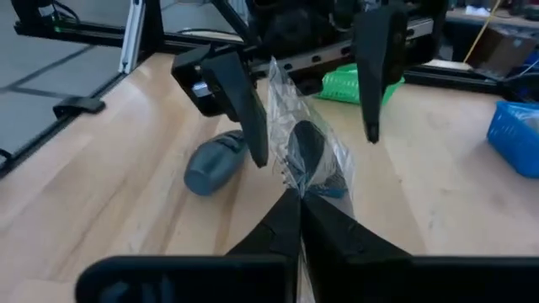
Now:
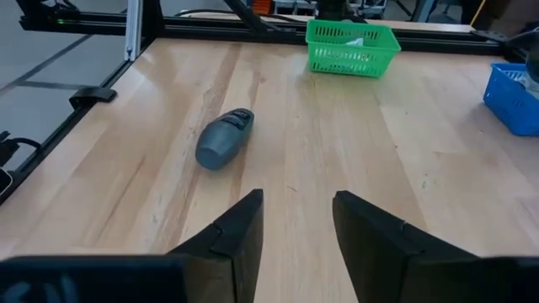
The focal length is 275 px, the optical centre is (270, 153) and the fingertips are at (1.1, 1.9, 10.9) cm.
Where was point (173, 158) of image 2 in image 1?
[159, 181]
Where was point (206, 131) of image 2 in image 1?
[198, 153]
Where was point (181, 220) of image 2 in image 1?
[162, 250]
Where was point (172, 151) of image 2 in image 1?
[158, 172]
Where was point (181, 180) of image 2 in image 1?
[166, 205]
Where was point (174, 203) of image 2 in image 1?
[156, 230]
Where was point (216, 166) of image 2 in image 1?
[205, 191]
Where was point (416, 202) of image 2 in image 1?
[423, 242]
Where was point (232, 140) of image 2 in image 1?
[225, 164]
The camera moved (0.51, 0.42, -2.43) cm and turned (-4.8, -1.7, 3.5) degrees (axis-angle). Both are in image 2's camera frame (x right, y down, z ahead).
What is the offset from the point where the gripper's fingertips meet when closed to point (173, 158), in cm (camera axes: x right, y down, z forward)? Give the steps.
In image 1: (159, 181)
Lens distortion: small
With the camera's turn undone = (159, 181) rotated by (4.8, 1.7, -3.5) degrees = (170, 164)
Parallax in y = 164 - 158 = 6 px, too small to triangulate
Depth ~ 31.3 cm
Right of the camera = (x - centre x) * depth / focal length = (173 - 270) * 31.3 / 275 = -11.0 cm
Down from the camera = (y - centre y) * depth / focal length = (158 - 153) * 31.3 / 275 = 0.6 cm
Offset = (right, down, depth) - fingertips = (-11.0, 0.6, 31.3) - (1.1, 1.9, 10.9) = (-12.1, -1.3, 20.4) cm
Is that point where the fingertips would close? no
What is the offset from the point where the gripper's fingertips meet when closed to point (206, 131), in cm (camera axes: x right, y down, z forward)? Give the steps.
In image 1: (198, 153)
Lens distortion: small
With the camera's turn undone = (198, 153) rotated by (4.8, 1.7, -3.5) degrees = (206, 134)
Parallax in y = 134 - 131 = 3 px, too small to triangulate
Depth ~ 28.7 cm
Right of the camera = (x - centre x) * depth / focal length = (206 - 270) * 28.7 / 275 = -6.7 cm
Down from the camera = (y - centre y) * depth / focal length = (131 - 153) * 28.7 / 275 = -2.3 cm
Offset = (right, down, depth) - fingertips = (-6.7, -2.3, 28.7) - (1.1, 1.9, 10.9) = (-7.8, -4.2, 17.8) cm
Is that point where the fingertips would close? no
